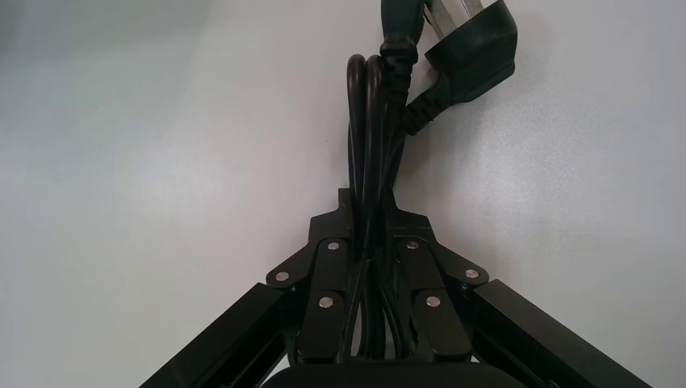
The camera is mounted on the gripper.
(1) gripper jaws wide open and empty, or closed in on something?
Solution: Closed in on something
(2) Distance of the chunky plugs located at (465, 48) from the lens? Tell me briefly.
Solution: 134 mm or so.
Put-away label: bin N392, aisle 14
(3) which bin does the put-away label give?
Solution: The label gives bin N392.
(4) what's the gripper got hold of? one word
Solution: Cable
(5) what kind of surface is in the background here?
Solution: It's a plain, smooth, pale grey or white surface.
